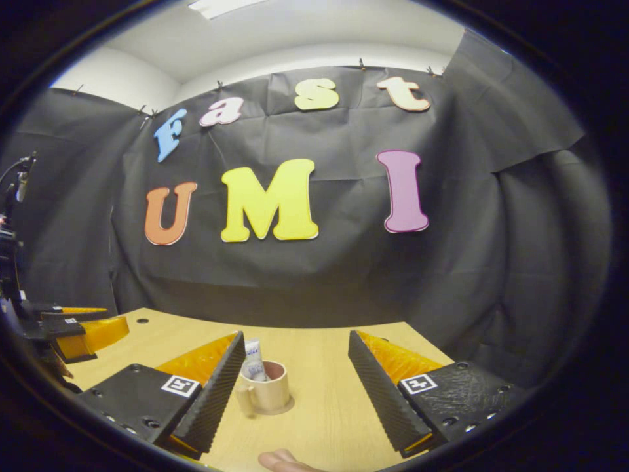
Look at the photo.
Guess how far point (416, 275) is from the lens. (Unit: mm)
608 mm

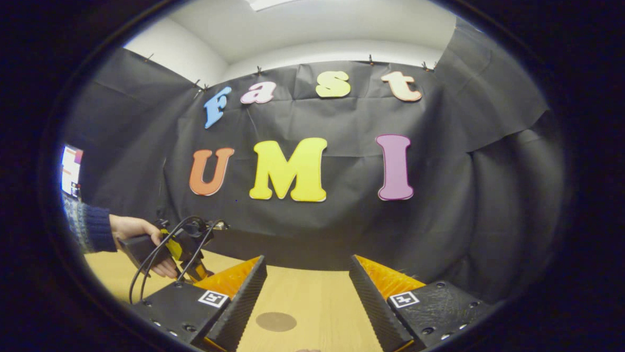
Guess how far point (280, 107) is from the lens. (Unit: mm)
860 mm

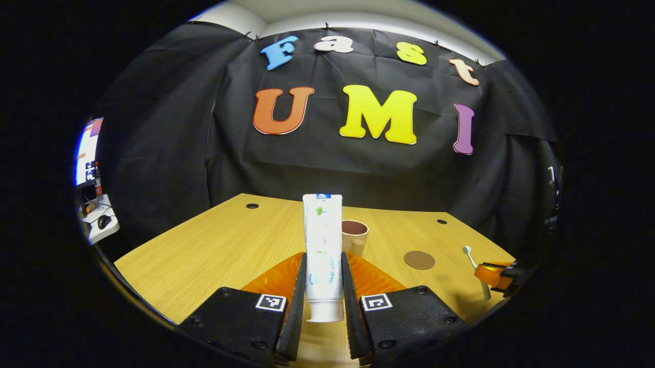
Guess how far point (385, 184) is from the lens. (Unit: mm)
676 mm

